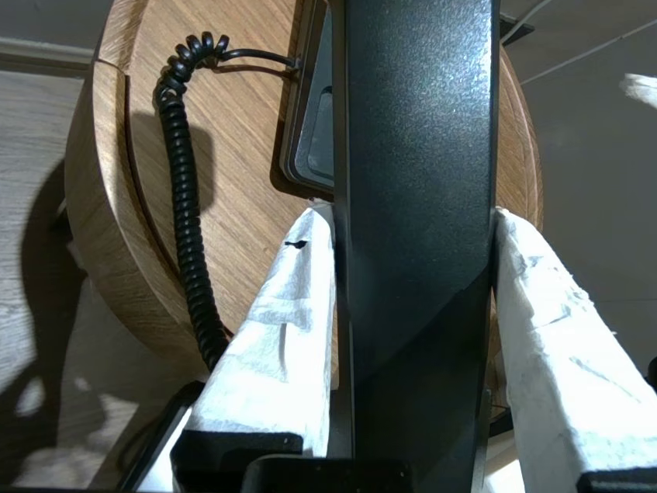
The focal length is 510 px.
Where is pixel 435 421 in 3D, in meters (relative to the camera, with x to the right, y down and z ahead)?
(0.028, 0.045, 0.127)

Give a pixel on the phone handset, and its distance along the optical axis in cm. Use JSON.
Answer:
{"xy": [413, 154], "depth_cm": 11.3}

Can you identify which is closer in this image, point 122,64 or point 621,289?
point 122,64

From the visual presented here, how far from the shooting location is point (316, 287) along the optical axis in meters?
0.103

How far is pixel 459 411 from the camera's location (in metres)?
0.126

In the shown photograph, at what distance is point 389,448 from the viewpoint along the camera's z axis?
0.129 metres

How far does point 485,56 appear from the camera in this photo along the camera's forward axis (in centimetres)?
11.0

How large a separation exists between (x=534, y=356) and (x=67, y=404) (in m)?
0.860

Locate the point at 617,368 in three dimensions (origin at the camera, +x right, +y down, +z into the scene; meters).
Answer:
(0.048, 0.020, 0.080)

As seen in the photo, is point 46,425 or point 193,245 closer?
point 193,245

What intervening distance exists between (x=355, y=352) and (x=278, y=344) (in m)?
0.039

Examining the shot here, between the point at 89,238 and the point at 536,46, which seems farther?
the point at 536,46

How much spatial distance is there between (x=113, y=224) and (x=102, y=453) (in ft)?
2.195

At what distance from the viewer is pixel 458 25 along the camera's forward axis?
0.109m

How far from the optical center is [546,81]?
106.7 centimetres

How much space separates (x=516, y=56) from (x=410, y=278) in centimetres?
99.1

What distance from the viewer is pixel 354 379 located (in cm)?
12.5

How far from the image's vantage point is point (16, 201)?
78.3cm

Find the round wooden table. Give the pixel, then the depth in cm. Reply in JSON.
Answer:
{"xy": [240, 139], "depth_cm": 34.1}
